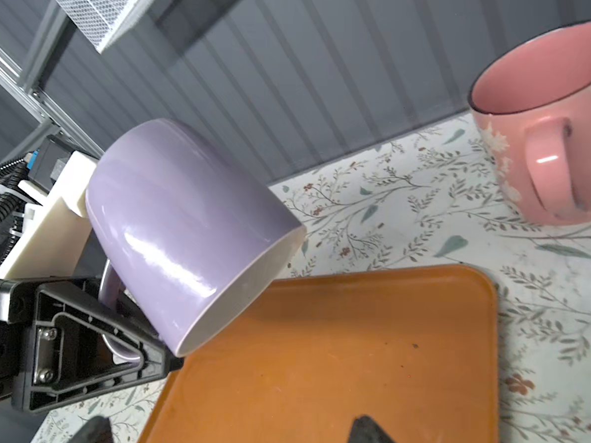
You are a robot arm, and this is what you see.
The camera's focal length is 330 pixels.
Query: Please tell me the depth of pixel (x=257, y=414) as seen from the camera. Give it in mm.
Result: 341 mm.
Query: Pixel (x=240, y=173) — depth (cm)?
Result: 16 cm.
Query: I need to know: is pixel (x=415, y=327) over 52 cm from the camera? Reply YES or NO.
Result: NO.
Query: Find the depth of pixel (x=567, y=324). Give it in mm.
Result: 273 mm.
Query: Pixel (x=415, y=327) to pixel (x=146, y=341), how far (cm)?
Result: 24 cm.
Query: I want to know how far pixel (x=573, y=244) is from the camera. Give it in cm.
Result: 31 cm.
